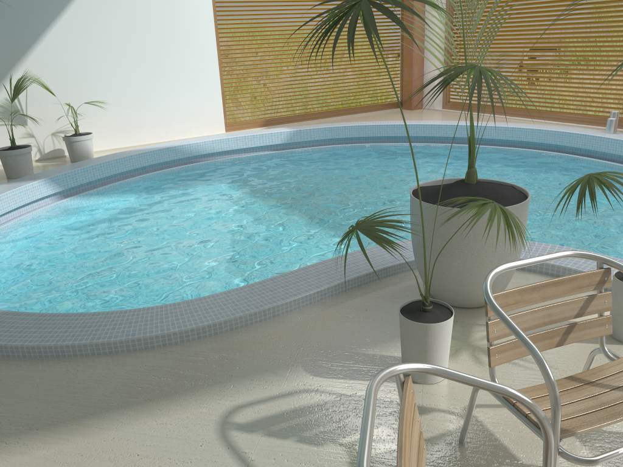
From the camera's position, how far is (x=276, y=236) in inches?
203

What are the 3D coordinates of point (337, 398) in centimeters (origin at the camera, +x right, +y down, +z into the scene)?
(12, 74, 241)

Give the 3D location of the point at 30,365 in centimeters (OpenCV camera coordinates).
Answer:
(-145, 68, 278)

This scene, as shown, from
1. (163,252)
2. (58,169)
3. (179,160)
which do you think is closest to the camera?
(163,252)

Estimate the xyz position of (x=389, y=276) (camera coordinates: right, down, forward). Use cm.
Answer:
(51, 28, 358)

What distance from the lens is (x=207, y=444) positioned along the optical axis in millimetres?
2174

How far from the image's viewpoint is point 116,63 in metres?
8.13

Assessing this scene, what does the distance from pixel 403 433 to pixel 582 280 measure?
1104 millimetres

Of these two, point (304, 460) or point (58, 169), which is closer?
point (304, 460)

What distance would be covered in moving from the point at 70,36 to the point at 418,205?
6755 millimetres

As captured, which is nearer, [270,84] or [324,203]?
[324,203]

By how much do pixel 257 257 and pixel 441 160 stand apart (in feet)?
13.5

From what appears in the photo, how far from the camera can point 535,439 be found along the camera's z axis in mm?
2113

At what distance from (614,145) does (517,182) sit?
169 centimetres

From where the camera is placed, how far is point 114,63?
8112mm

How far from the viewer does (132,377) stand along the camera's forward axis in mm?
2638

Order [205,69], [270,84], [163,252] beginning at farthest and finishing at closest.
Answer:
[270,84] → [205,69] → [163,252]

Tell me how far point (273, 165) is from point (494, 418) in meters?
6.25

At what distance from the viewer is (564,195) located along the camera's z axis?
2.67m

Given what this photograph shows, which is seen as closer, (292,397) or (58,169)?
(292,397)

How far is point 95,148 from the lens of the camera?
8.29 meters

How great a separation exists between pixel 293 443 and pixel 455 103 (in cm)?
1006

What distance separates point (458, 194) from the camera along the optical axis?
2.95 m
